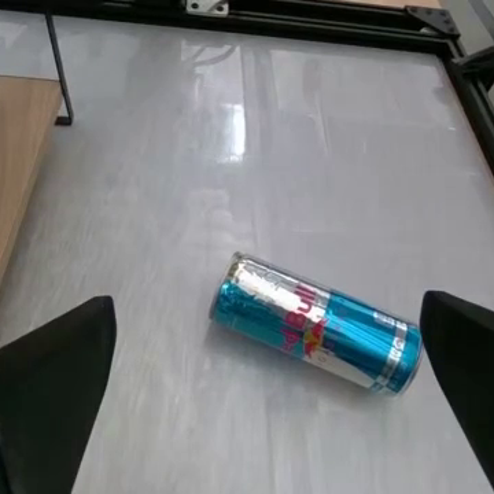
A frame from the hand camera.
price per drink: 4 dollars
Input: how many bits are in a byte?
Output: eight bits
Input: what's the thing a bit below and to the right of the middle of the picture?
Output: it's a blue and silver red bull can lying on its side.
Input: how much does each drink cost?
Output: each drink costs 4 dollars.
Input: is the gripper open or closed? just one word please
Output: open
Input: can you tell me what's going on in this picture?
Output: a blue and silver red bull can is lying on its side on a shiny grey surface, with dark gripper fingers at the left and right edges. there's a black metal frame along the top and right, and a piece of light wood on the left.
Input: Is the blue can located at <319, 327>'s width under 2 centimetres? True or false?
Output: False.
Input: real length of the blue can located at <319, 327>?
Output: 13.5 centimetres.
